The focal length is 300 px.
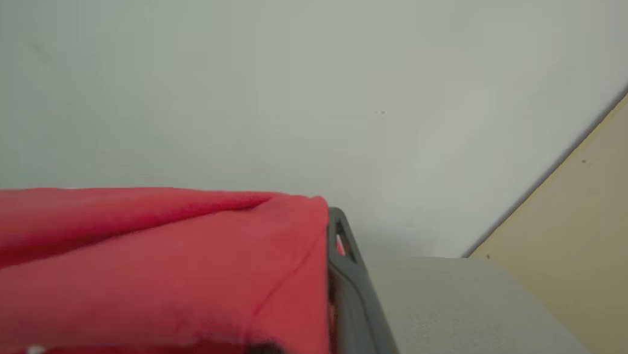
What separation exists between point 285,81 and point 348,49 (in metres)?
0.11

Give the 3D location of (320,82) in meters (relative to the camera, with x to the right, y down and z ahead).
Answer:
(0.010, -0.149, 0.481)

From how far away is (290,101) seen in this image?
492 mm

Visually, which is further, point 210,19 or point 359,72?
point 359,72

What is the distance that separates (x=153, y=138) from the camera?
0.47 m

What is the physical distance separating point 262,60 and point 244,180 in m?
0.21

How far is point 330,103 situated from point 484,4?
0.27 m

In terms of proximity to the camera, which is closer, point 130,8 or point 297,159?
point 130,8

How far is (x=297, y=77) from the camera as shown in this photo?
0.47m

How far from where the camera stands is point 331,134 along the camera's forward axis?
1.738 feet

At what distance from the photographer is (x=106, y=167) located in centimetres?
47.3

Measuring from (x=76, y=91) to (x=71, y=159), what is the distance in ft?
0.36

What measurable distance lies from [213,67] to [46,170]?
0.29 m

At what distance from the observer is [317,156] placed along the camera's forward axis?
0.55 meters

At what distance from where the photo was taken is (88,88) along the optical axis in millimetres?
406

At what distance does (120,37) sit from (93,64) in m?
0.05

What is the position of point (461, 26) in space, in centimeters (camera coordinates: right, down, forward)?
(22.8, -23.3, 45.8)

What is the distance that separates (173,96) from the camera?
44.3 centimetres

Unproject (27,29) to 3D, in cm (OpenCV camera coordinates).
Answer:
(-33.4, -17.2, 35.0)

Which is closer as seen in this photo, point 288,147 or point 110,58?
point 110,58

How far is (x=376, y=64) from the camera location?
0.47 metres
